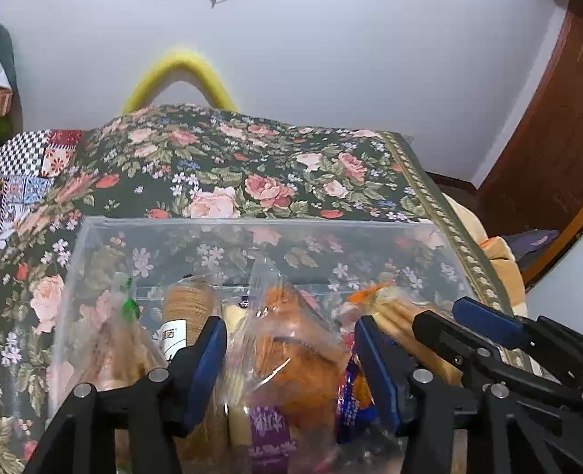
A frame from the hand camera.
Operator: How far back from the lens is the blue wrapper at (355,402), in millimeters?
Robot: about 134 millimeters
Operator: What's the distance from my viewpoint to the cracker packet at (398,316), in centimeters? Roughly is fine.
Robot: about 16 centimeters
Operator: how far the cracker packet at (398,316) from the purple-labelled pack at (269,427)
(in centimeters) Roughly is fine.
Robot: about 10 centimeters
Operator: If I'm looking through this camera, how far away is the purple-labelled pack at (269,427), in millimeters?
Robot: about 127 millimeters
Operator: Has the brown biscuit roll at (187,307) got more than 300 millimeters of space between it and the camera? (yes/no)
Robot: no
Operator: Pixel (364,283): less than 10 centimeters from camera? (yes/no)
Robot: no
